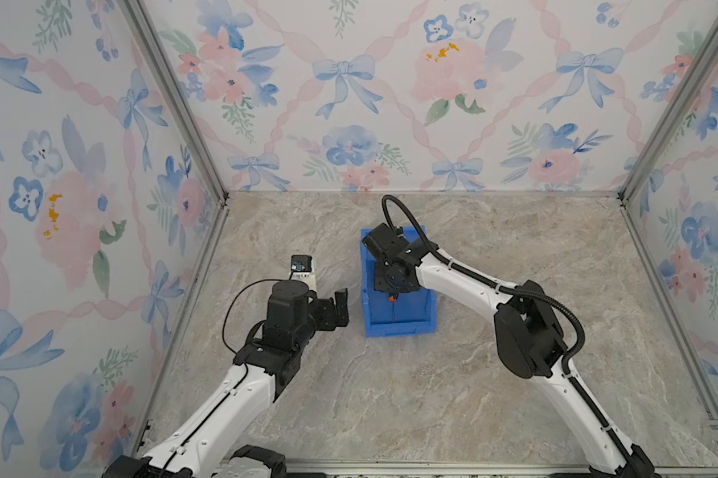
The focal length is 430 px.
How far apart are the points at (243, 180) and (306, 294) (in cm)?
69.2
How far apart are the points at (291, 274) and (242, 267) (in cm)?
39.9
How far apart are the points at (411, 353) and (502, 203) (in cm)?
52.1
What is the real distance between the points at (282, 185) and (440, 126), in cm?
49.2
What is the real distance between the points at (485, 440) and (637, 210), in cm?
80.0
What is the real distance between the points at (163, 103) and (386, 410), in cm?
84.9
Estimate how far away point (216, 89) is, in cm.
100.2
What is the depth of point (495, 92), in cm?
101.6
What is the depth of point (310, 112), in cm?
106.0
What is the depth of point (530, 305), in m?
0.672
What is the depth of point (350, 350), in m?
0.933
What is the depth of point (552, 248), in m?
1.104
